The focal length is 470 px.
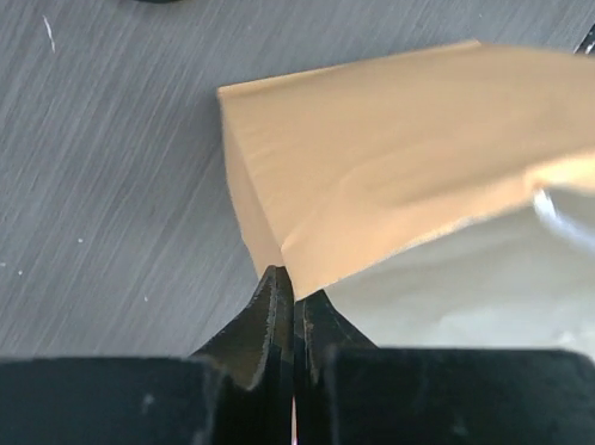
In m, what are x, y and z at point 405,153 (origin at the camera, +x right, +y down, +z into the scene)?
(0.037, -0.024, 0.162)

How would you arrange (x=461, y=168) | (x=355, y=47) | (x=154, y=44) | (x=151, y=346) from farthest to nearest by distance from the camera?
(x=151, y=346) → (x=355, y=47) → (x=154, y=44) → (x=461, y=168)

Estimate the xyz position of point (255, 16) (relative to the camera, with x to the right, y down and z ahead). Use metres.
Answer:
(-0.033, -0.160, 0.360)

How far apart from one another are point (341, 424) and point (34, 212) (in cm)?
40.3

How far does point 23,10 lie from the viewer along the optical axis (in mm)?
336

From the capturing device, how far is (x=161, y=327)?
1.364 ft

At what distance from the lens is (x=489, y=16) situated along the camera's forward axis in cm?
38.7

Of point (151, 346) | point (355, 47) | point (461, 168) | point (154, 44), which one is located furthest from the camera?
point (151, 346)

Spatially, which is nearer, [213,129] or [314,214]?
[314,214]

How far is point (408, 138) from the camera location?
6.80 inches

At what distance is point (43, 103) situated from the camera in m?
0.35

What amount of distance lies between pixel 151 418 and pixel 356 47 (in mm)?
384

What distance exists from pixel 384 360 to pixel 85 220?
39.1 centimetres

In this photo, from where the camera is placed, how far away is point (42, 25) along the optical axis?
340 millimetres

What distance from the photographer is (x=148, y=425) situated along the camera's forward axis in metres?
0.03

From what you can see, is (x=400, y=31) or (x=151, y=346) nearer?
(x=400, y=31)

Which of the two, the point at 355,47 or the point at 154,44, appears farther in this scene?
the point at 355,47

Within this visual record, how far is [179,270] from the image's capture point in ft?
1.33

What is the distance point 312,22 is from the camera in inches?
14.47

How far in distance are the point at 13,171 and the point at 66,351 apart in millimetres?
160

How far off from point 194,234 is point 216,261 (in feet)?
0.10

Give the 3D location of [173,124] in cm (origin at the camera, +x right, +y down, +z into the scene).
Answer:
(-9.8, -7.8, 37.2)

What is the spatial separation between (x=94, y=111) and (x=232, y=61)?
0.11 m
